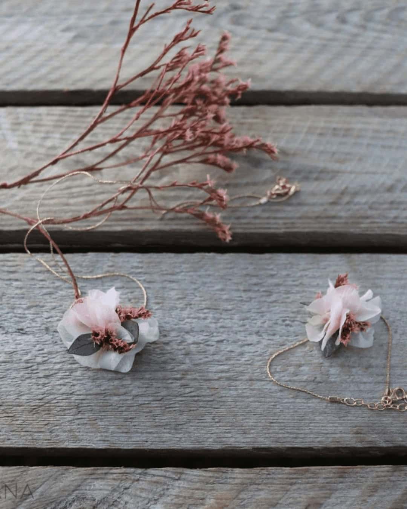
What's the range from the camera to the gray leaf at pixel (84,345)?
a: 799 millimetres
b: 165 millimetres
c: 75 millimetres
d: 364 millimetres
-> d
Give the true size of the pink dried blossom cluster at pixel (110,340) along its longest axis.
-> 18 millimetres
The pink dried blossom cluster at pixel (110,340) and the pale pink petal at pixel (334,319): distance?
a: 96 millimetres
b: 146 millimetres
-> a
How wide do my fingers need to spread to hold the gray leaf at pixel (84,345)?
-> 9 millimetres
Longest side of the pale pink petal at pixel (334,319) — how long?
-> 23 millimetres
